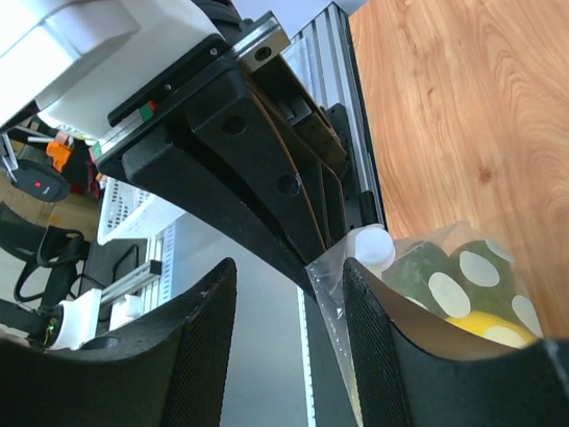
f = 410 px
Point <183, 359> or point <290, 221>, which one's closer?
point <183, 359>

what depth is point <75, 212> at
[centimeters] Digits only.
392.4

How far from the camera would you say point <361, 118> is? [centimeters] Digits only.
55.1

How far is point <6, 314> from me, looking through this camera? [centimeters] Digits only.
91.3

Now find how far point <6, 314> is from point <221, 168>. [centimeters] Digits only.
100.4

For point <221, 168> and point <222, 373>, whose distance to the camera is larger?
point <221, 168>

